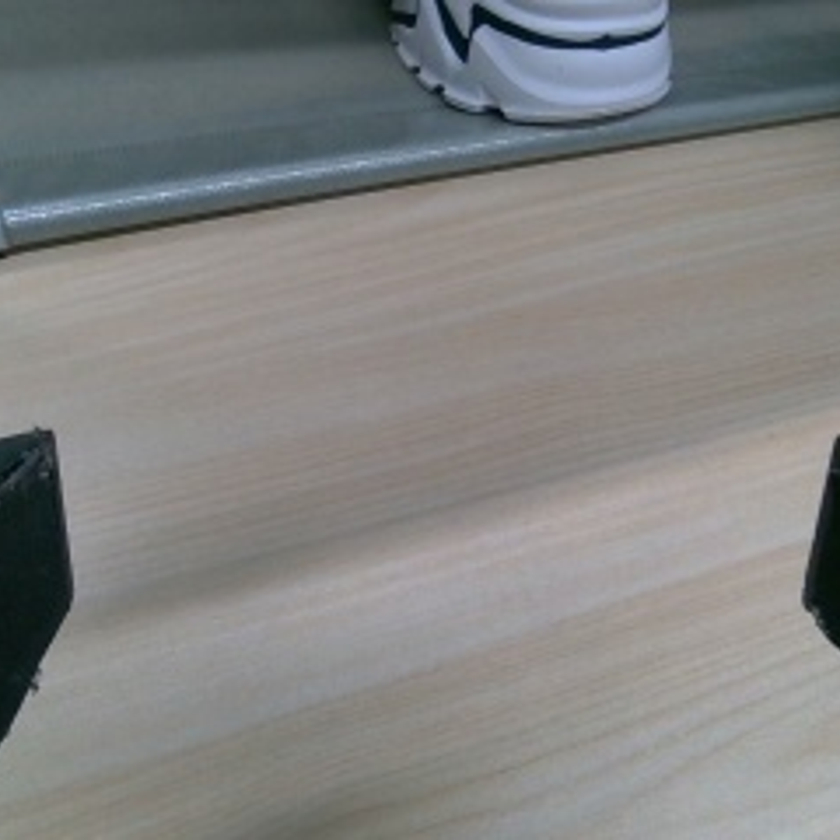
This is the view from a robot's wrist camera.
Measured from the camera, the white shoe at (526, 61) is 22.2 cm away.
